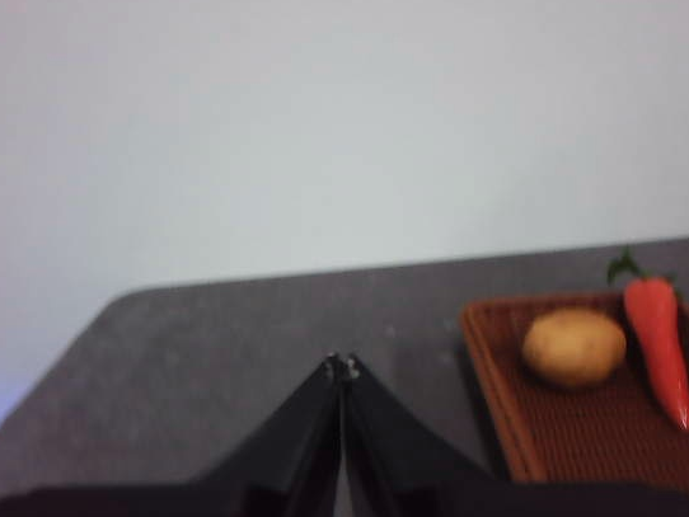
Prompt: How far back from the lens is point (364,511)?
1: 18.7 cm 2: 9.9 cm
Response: 2

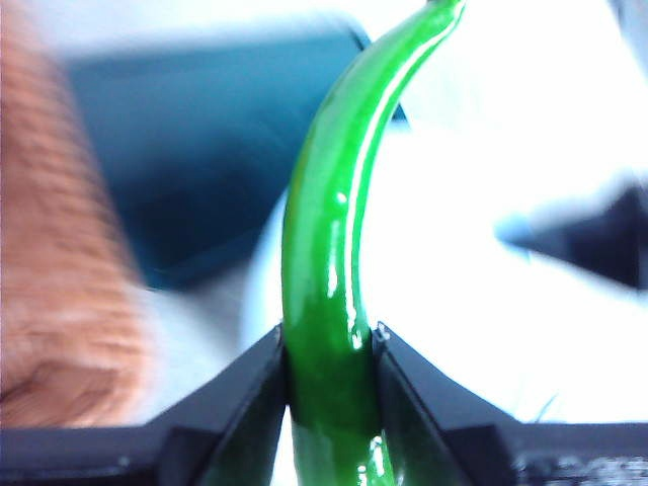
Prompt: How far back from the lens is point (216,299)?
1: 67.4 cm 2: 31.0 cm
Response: 2

